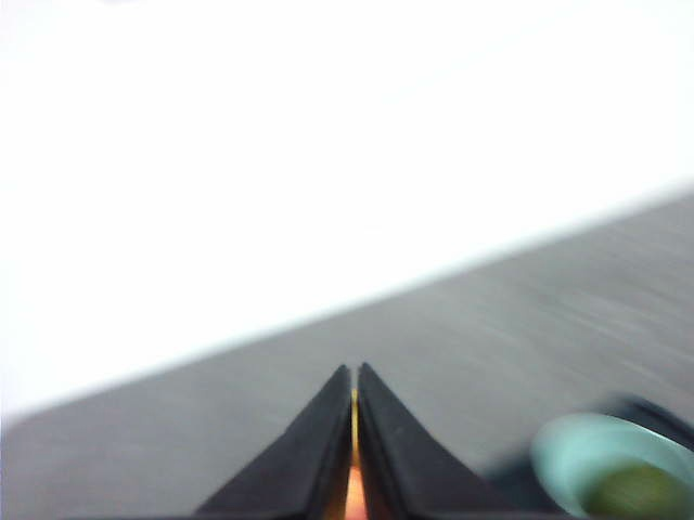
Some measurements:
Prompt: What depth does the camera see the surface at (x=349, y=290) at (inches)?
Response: Approximately 31.7in

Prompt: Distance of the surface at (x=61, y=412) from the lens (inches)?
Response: Approximately 26.7in

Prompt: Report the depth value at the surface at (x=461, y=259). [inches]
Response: Approximately 34.2in

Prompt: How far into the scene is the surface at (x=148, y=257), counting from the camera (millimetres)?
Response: Approximately 672mm

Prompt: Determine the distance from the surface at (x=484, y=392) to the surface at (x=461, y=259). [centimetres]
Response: Approximately 32.7cm

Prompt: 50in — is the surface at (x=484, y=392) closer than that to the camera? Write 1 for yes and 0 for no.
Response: 1

